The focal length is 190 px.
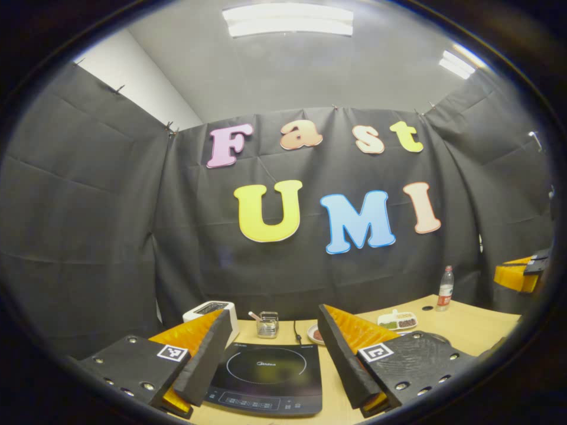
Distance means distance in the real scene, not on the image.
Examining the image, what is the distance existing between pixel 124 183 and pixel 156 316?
0.836 meters

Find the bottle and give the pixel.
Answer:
[444, 289]

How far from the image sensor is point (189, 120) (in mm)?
2075

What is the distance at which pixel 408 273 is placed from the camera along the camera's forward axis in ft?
2.573

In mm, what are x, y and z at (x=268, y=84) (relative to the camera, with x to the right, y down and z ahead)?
(-170, -1912, 1927)

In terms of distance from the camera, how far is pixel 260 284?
85.7cm

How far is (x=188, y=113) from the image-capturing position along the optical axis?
6.647ft

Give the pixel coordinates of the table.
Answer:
(476, 324)

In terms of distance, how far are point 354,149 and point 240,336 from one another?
4.107 ft

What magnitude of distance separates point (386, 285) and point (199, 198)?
1141mm

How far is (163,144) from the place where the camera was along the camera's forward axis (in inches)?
43.29

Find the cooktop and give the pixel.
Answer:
[270,377]

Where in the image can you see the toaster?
(230, 306)

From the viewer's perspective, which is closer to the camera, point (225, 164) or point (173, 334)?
point (173, 334)

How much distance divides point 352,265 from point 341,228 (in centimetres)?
22.2

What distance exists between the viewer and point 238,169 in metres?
1.033

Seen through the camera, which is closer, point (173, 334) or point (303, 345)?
point (173, 334)

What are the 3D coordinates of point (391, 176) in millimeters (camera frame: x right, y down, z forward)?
(632, -242, 959)

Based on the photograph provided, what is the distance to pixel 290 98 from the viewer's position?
85.60 inches

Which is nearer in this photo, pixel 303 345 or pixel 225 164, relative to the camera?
pixel 303 345

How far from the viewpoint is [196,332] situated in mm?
94
